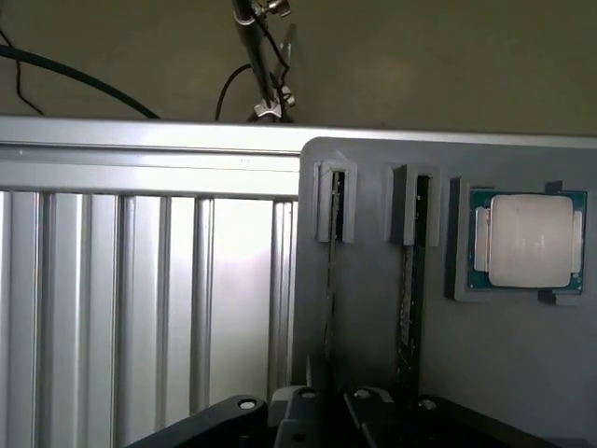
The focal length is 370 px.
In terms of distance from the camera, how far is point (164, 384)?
185mm

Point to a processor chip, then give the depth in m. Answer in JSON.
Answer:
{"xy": [531, 241], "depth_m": 0.166}

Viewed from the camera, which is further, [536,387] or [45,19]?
[45,19]

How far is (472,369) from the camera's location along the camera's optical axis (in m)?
0.18

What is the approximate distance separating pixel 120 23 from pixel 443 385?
1.21 m

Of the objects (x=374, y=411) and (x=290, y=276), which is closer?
(x=374, y=411)

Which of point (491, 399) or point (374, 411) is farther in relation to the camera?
point (491, 399)

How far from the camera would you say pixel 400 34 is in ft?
3.39

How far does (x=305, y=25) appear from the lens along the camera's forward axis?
3.373ft

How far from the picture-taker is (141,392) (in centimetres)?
18.5

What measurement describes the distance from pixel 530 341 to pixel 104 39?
121.8 cm

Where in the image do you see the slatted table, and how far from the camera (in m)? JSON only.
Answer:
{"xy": [140, 299], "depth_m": 0.185}

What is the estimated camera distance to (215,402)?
0.607 feet

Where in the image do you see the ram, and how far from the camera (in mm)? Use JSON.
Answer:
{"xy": [330, 299], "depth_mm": 176}

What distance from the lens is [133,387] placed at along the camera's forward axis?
185mm

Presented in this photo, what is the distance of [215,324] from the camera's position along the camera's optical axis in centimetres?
18.6

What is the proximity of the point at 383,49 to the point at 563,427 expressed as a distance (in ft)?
3.45

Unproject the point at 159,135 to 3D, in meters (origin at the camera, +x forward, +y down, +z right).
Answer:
(0.184, -0.047, -0.070)

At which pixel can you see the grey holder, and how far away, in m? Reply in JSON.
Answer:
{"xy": [523, 372], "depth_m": 0.180}

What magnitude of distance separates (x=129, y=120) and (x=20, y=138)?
0.177 ft

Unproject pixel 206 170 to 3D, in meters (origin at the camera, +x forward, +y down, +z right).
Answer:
(0.186, -0.029, -0.046)
